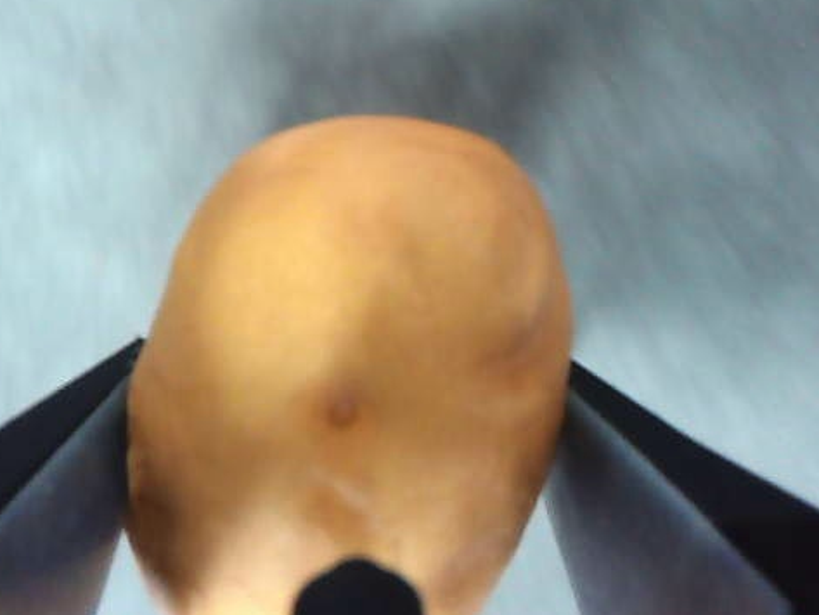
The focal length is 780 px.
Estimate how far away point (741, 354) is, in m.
0.14
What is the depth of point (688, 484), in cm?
8.7
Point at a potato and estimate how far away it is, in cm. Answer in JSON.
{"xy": [347, 383], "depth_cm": 8.2}
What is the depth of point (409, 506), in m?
0.08
